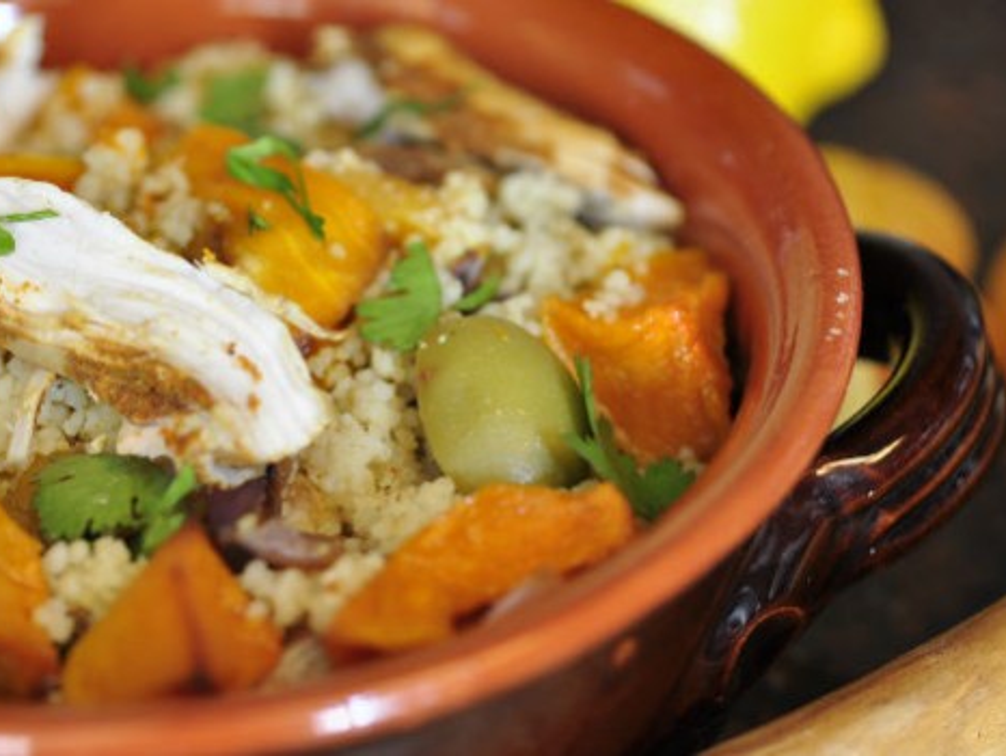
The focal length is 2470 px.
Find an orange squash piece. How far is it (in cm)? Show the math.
Location: (480, 562)
Edges: (327, 633), (620, 495)
Apparent span = sqrt((620 - 327)^2 + (633 - 495)^2) = 324 px
True span: about 4.0 cm
Distance = focal length * true span / apparent span = 2470 * 4.0 / 324 = 30.5 cm
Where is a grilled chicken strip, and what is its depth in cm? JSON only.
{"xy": [109, 318], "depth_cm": 32.1}
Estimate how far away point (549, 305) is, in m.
0.352
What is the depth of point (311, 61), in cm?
41.7
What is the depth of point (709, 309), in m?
0.357
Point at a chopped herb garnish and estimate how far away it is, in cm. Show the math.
Location: (111, 497)
Edges: (35, 495), (182, 500)
Apparent span = sqrt((182 - 35)^2 + (500 - 495)^2) = 147 px
True span: about 1.9 cm
Distance = focal length * true span / apparent span = 2470 * 1.9 / 147 = 31.9 cm
